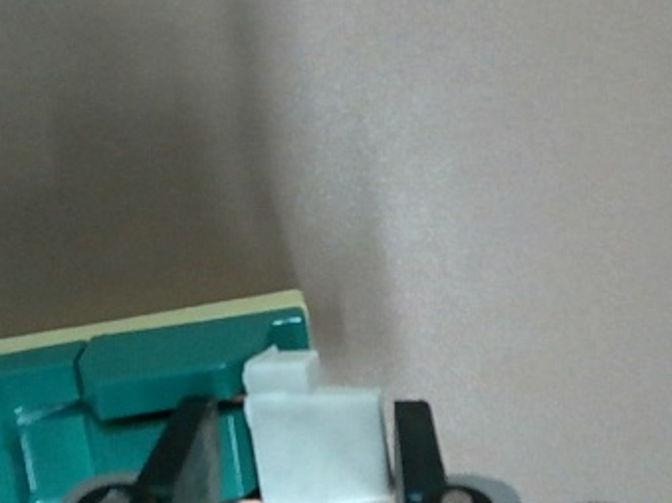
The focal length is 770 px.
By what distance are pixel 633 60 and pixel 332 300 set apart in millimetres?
108

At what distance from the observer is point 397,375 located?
0.217 metres

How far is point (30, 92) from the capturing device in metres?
0.192

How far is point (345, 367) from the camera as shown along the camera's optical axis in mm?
215

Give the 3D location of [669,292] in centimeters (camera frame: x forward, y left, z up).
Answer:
(22.3, -9.7, -1.2)

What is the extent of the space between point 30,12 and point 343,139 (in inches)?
3.38

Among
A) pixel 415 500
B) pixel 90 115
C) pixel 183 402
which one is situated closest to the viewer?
pixel 415 500

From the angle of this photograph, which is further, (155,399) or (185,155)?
(185,155)

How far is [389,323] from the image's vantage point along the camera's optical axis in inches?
8.43

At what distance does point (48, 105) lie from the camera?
0.193m

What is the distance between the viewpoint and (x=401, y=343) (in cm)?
21.6

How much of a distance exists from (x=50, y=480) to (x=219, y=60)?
0.108m

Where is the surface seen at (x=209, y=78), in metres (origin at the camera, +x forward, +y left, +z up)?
(0.197, 0.033, 0.045)

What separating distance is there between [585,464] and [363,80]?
129mm

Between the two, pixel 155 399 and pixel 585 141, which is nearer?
pixel 155 399

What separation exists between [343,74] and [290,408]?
0.297ft

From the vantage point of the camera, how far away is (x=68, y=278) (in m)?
0.201

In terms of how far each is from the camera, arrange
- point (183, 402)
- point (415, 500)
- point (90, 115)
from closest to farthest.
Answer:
point (415, 500) < point (183, 402) < point (90, 115)

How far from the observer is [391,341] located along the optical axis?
215 mm

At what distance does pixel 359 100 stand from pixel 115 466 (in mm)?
107

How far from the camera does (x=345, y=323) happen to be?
21.3cm

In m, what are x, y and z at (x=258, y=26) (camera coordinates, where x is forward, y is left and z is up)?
(0.197, 0.020, 0.059)
